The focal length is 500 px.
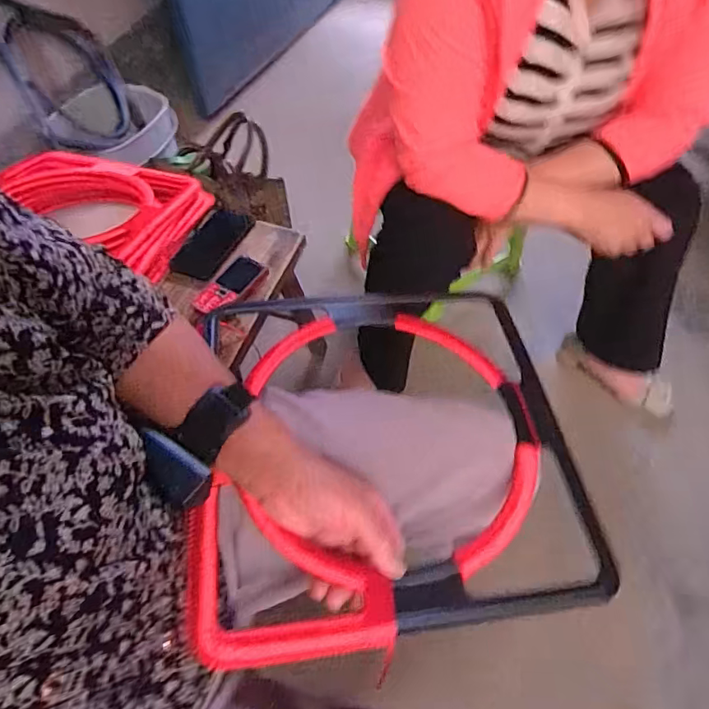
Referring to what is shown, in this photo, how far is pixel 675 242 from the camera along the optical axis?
73.9 centimetres

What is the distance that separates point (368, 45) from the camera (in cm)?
195.5

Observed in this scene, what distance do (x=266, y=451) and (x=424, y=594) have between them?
0.517 ft

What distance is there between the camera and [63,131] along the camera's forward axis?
42.27 inches

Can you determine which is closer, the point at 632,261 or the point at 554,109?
the point at 554,109

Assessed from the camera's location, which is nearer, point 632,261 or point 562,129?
point 562,129

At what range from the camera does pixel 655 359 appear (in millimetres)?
848

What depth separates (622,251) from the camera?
686 mm

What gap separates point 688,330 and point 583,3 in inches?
32.76

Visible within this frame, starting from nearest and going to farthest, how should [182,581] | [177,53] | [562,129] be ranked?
[182,581]
[562,129]
[177,53]

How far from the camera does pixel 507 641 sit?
929mm

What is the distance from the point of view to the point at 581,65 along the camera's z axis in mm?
606

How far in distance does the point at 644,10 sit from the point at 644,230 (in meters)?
0.248

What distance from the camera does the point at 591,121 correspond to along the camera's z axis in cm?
67.2

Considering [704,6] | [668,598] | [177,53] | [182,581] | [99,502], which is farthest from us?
[177,53]

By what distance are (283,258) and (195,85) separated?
3.868 ft

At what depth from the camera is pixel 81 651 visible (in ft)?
0.820

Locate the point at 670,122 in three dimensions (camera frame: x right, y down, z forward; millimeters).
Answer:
(407, -298, 645)

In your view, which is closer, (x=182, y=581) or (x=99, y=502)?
(x=99, y=502)

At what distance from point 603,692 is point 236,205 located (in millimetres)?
1107

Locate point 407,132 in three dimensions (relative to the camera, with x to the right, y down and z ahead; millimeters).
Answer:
(65, -271, 613)

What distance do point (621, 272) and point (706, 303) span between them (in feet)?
1.713

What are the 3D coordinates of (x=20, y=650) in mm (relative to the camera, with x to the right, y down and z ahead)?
(-143, 127, 215)
